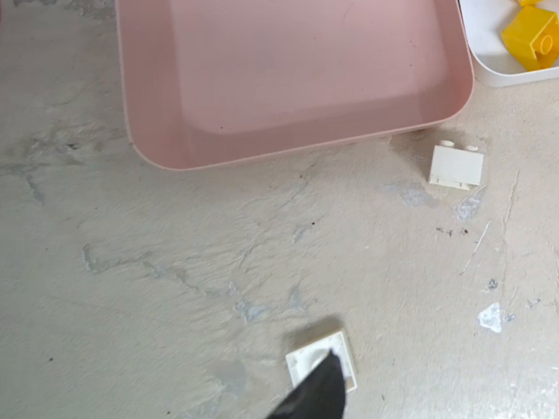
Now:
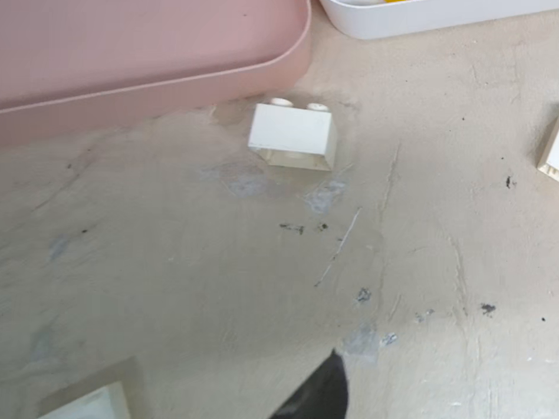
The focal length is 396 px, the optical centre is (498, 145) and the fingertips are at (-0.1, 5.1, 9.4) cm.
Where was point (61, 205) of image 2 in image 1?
[298, 204]
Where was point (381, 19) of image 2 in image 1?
[514, 78]
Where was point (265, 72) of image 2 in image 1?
[438, 122]
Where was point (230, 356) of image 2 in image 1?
[406, 318]
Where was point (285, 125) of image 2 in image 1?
[454, 163]
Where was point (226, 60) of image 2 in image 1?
[398, 102]
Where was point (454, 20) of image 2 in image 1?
out of view
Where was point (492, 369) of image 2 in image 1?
out of view
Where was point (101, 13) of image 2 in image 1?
[314, 62]
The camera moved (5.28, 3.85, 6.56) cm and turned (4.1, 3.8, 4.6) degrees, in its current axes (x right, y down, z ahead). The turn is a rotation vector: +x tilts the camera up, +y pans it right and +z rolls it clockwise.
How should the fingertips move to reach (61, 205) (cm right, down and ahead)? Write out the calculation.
Same point in image 1: (298, 204)
Lens distortion: small
With the camera's turn undone = (298, 204) rotated by (-4.1, -3.8, -4.6) degrees = (267, 254)
Shift in x = 267 − 61 = 206 px
Pixels from centre = 267 − 498 = -231 px
Depth = (focal length × move right − pixels from centre × move ahead) / shift = (396 × 5.28 − (-231) × 6.56) / 206 = (2090.88 − (-1515.36)) / 206 = 3606.24 / 206 = 17.5 cm
Right of the camera ≈ -19.3 cm
Down from the camera ≈ 2.5 cm
Offset = (right, down, depth) − fingertips = (-19.3, 2.5, 17.5) − (-0.1, 5.1, 9.4) = (-19.2, -2.6, 8.1) cm
Between the fingers? no
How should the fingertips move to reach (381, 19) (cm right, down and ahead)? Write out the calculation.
Same point in image 1: (514, 78)
Lens distortion: small
With the camera's turn undone = (514, 78) rotated by (-4.1, -3.8, -4.6) degrees = (483, 107)
Shift in x = 483 − 381 = 102 px
Pixels from centre = 483 − 498 = -15 px
Depth = (focal length × move right − pixels from centre × move ahead) / shift = (396 × 5.28 − (-15) × 6.56) / 102 = (2090.88 − (-98.4)) / 102 = 2189.28 / 102 = 21.5 cm
Right of the camera ≈ -6.3 cm
Down from the camera ≈ -6.4 cm
Offset = (right, down, depth) − fingertips = (-6.3, -6.4, 21.5) − (-0.1, 5.1, 9.4) = (-6.2, -11.5, 12.1) cm
Between the fingers? no
